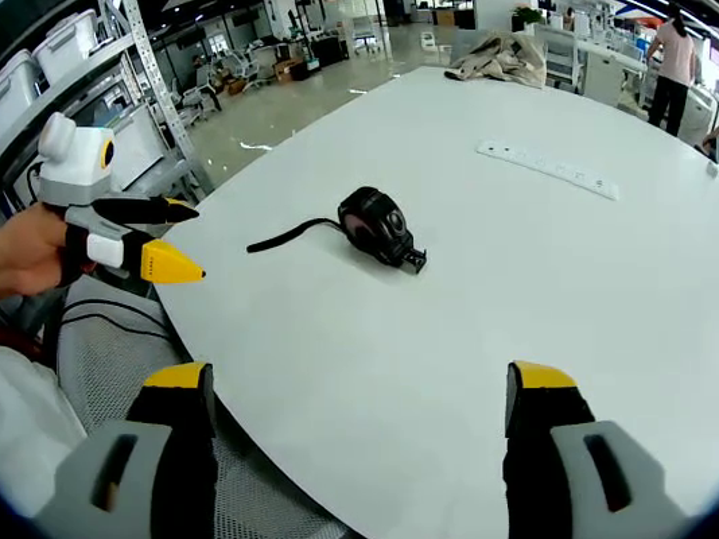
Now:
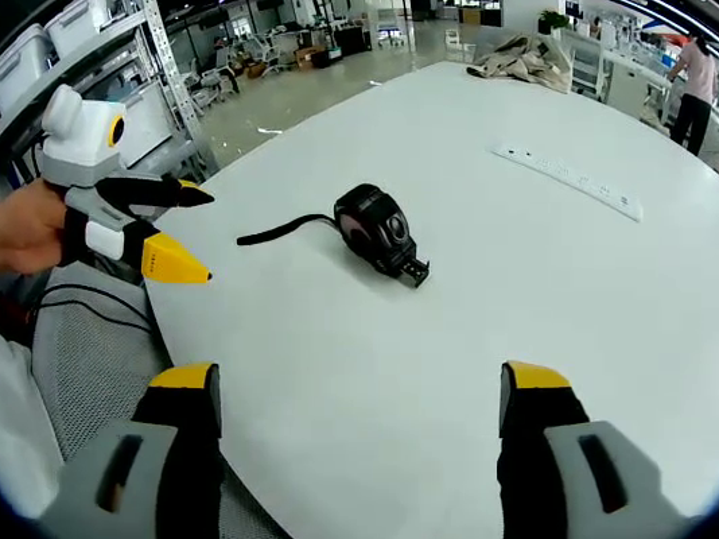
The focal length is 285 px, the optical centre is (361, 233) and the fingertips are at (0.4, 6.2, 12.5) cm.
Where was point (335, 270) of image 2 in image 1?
[342, 266]
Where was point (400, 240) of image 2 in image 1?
[399, 232]
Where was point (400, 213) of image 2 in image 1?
[398, 209]
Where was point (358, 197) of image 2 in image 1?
[360, 198]
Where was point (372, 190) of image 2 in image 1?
[371, 192]
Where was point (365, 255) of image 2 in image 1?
[369, 249]
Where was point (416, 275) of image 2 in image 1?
[415, 263]
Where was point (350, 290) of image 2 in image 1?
[356, 283]
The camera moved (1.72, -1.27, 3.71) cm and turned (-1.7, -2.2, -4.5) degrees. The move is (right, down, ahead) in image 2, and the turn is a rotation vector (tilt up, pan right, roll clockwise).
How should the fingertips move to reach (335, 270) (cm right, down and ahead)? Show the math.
Same point in image 1: (342, 266)
Lens distortion: small
Corrected for the turn = (342, 266) rotated by (1.7, 2.2, 4.5) degrees = (351, 256)
Disparity in x = 351 - 335 = 16 px
Pixels from centre = 351 - 361 = -10 px
Depth = (focal length * move right - pixels from centre * move ahead) / disparity = (285 * 1.72 - (-10) * 3.71) / 16 = (490.2 - (-37.1)) / 16 = 527.3 / 16 = 33.0 cm
Right of the camera = (x - centre x) * depth / focal length = (335 - 361) * 33.0 / 285 = -3.0 cm
Down from the camera = (y - centre y) * depth / focal length = (270 - 233) * 33.0 / 285 = 4.3 cm
Offset = (right, down, depth) - fingertips = (-3.0, 4.3, 33.0) - (0.4, 6.2, 12.5) = (-3.4, -1.9, 20.5) cm
If I closed now, would that point be between the fingertips? no
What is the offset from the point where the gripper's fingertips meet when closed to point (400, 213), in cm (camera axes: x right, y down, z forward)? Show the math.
Same point in image 1: (398, 209)
Lens distortion: small
Corrected for the turn = (398, 209) rotated by (1.7, 2.2, 4.5) degrees = (411, 204)
Disparity in x = 411 - 400 = 11 px
Pixels from centre = 411 - 361 = 50 px
Depth = (focal length * move right - pixels from centre * move ahead) / disparity = (285 * 1.72 - 50 * 3.71) / 11 = (490.2 - 185.5) / 11 = 304.7 / 11 = 27.7 cm
Right of the camera = (x - centre x) * depth / focal length = (400 - 361) * 27.7 / 285 = 3.8 cm
Down from the camera = (y - centre y) * depth / focal length = (213 - 233) * 27.7 / 285 = -1.9 cm
Offset = (right, down, depth) - fingertips = (3.8, -1.9, 27.7) - (0.4, 6.2, 12.5) = (3.4, -8.1, 15.2) cm
If I closed now, would that point be between the fingertips? no
